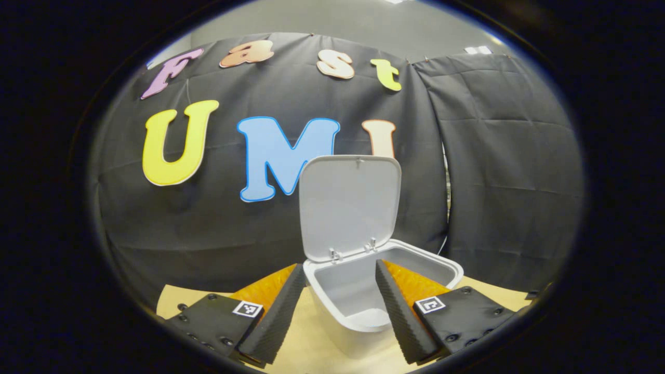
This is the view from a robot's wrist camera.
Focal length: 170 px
Q: What is the depth value of point column 382, row 102 in millimetres? No need to be exact. Digits only.
A: 708
Q: What is the true 3D distance from point column 262, row 222 to point column 382, row 102 in millimetres? No need to be exact. Digits only.
A: 819
Q: distance from camera to point column 340, row 91 in millimetres? No need to be exact. Digits only.
A: 617
Q: Give me the range from the camera to point column 246, row 171. Answer in millimetres. No need to be exact. Digits only.
A: 497
Q: the depth at point column 341, row 63 in millimetres? No need to be exact. Digits only.
A: 571
Q: Which one is deeper in the image, point column 457, row 237 or point column 262, row 222?
A: point column 457, row 237
Q: Camera-to-point column 466, row 133 range in millimetres? No need to be exact. Digits only.
A: 596
